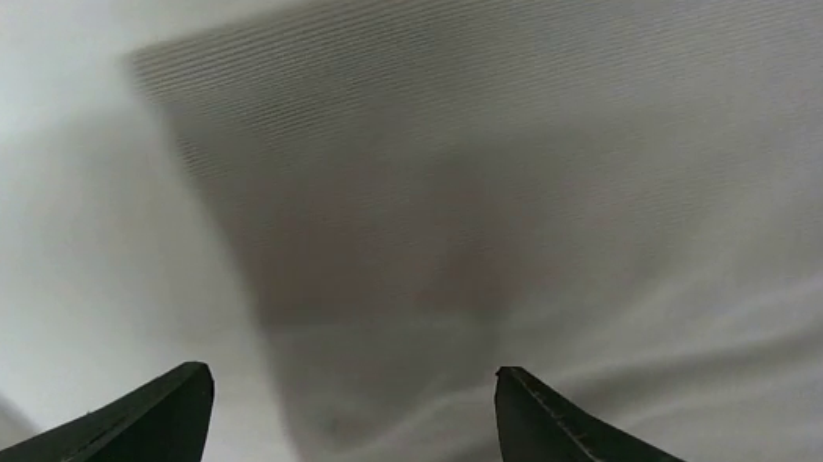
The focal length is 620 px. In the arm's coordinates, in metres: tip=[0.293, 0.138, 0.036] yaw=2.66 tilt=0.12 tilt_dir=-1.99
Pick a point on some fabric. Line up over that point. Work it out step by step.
Fabric: at (580, 155)
Spot straight below the gripper: (353, 311)
Error right in the image ≈ 0.050 m
Error up in the image ≈ 0.049 m
Image right, in the arm's axes = (cos(yaw), sin(yaw)) = (cos(2.66), sin(2.66)) = (-0.886, 0.463)
Image up, in the arm's axes = (-sin(yaw), cos(yaw)) = (-0.463, -0.886)
Move = error right × image right + error up × image up = 0.050 × (-0.886, 0.463) + 0.049 × (-0.463, -0.886) = (-0.067, -0.020) m
Target = tip + move = (0.293, 0.138) + (-0.067, -0.020) = (0.226, 0.118) m
Length of the move = √((-0.067)² + (-0.020)²) = 0.070 m
Already lined up (within 0.02 m)? 0.070 ≥ 0.02, so no
